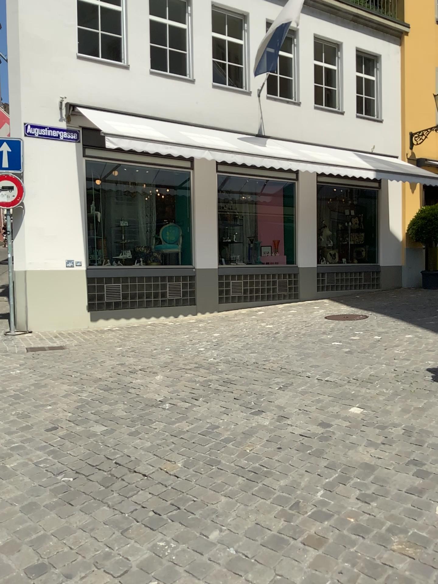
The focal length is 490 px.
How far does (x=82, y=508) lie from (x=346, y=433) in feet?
6.05

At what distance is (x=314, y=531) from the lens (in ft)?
7.40

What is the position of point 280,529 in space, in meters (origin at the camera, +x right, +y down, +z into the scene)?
(0.28, 1.12, 2.28)

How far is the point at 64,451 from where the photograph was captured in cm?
318

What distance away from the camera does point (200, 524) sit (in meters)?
2.33

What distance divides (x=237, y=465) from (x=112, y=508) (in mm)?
806

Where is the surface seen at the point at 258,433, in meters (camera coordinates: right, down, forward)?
(0.27, 1.01, 3.42)

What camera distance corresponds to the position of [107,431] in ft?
11.6

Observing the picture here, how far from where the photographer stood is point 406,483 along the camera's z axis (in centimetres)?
270

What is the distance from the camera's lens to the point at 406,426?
11.6 feet

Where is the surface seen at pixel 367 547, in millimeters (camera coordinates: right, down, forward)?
(649, 1133, 2137)

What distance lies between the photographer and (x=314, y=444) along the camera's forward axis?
322cm

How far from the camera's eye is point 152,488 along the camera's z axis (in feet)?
8.76

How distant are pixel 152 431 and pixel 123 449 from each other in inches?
14.1

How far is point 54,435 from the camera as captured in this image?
11.3 ft
